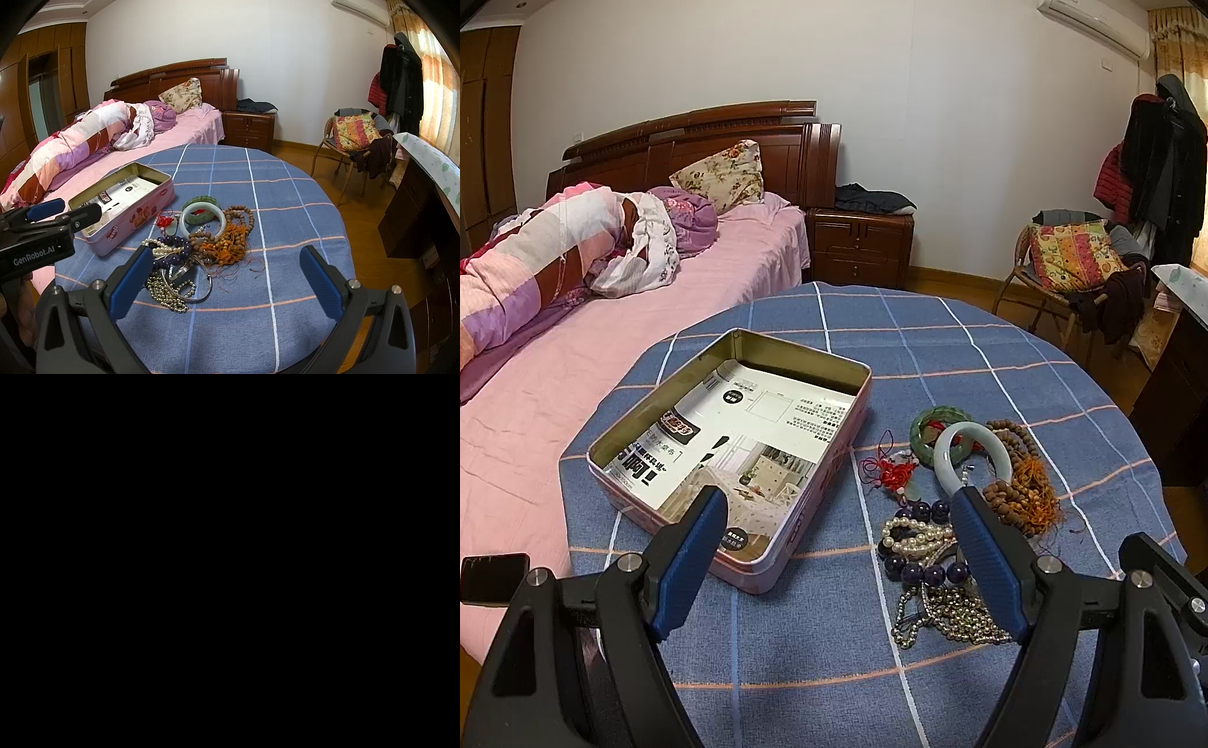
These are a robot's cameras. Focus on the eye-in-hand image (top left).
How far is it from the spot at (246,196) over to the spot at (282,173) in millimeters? ~121 mm
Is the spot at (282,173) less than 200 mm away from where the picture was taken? No
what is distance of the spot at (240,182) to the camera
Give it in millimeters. ~382 mm
